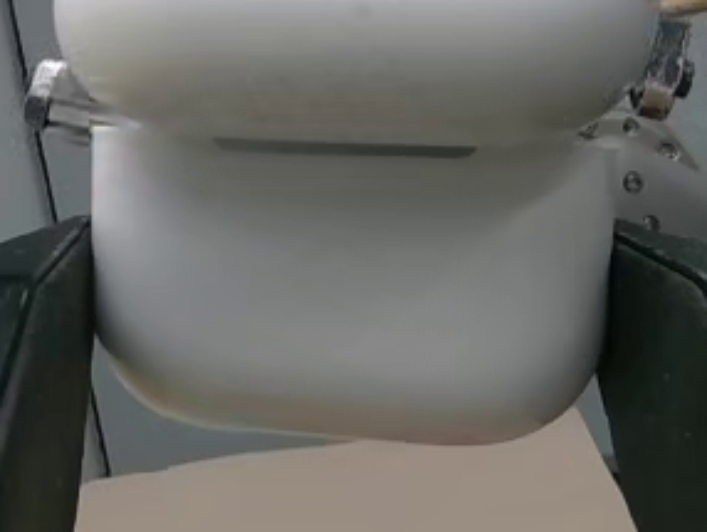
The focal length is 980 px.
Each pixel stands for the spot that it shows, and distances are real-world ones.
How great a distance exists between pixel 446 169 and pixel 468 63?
0.014 metres

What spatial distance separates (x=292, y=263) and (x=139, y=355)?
0.018 metres

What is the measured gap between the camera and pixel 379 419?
0.093 meters

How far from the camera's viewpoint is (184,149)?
0.088 metres

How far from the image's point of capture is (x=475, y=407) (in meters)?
0.091

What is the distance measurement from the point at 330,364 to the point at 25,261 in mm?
29

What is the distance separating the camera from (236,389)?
0.093 m

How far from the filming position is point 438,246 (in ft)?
0.290

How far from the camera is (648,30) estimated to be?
78 millimetres

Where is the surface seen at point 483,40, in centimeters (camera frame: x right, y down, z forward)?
(1.0, -1.7, 7.4)

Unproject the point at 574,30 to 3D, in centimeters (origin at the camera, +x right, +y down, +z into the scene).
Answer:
(1.6, -1.8, 7.4)

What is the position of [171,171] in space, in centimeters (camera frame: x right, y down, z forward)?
(-1.7, -0.9, 8.8)

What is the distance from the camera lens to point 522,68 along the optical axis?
0.075 meters

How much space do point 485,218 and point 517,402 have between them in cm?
1.7

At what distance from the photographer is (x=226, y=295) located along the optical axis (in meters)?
0.091

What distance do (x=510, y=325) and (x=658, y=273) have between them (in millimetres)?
13

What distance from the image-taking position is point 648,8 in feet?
0.255
